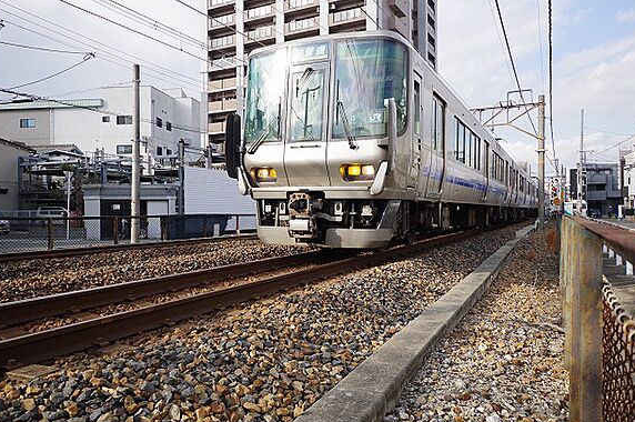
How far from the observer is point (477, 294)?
6256mm

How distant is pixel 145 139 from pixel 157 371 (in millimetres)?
43438

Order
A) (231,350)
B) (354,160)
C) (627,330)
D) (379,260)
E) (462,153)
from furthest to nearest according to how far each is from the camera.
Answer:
1. (462,153)
2. (379,260)
3. (354,160)
4. (231,350)
5. (627,330)

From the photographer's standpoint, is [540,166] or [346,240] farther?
[540,166]

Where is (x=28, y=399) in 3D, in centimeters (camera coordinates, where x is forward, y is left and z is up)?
(268, 153, -99)

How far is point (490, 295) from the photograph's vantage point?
6.80m

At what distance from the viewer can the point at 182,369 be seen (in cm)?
315

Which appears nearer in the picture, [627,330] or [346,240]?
[627,330]

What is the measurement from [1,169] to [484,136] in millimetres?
33665

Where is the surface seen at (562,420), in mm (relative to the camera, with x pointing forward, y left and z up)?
(2920, -1410, -1205)

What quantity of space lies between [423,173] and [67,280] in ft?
19.5

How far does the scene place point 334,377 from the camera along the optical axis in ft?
11.0

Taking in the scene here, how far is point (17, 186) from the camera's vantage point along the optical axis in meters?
36.9

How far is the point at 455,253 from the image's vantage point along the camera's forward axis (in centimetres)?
1005

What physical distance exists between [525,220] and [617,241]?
40018 mm

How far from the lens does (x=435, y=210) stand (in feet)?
35.6

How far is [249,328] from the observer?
416cm

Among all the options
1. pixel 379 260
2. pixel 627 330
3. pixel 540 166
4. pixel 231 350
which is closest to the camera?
pixel 627 330

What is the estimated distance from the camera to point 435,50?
5718cm

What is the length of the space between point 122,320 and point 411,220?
6.19m

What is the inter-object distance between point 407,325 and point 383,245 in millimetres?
3484

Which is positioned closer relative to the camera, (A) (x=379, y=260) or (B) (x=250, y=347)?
(B) (x=250, y=347)

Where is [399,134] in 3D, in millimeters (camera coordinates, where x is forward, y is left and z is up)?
(7704, -1239, 1154)
